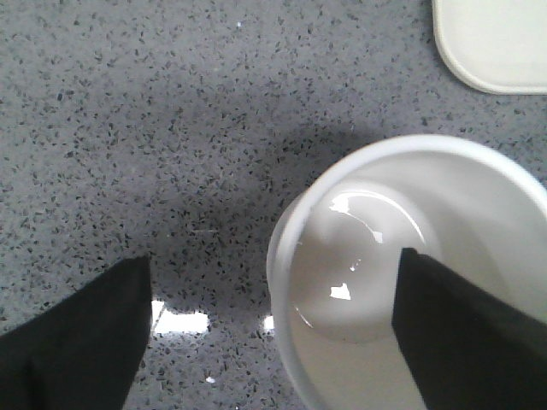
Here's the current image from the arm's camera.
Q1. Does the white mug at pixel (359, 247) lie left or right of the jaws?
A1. right

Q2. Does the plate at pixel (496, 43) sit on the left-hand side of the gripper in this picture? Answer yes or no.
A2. no

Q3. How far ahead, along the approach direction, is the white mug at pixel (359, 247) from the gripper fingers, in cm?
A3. 9

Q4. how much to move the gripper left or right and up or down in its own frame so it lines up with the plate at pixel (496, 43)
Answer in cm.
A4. right: 12; up: 6

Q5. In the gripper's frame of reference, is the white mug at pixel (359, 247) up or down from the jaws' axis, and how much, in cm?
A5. down: 3

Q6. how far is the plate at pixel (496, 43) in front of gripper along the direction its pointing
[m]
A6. 0.13

